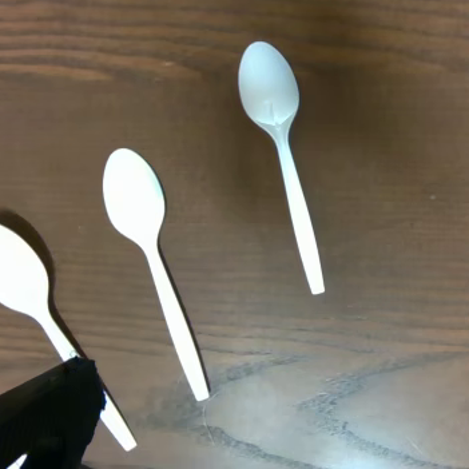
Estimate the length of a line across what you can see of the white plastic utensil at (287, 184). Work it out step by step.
Actual size ≈ 15.7 cm
Edge pixels: (259, 41), (306, 277)
Apparent size = √((306 - 259)² + (277 - 41)²) = 241 px
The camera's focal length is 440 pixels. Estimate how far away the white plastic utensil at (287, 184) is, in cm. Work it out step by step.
Distance = focal length × actual size / apparent size = 440 × 15.7 / 241 = 28.7 cm
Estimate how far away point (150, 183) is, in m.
0.28
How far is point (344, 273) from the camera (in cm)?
27.7
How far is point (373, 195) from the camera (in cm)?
27.9
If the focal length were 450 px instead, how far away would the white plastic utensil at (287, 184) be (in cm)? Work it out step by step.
Distance = focal length × actual size / apparent size = 450 × 15.7 / 241 = 29.3 cm
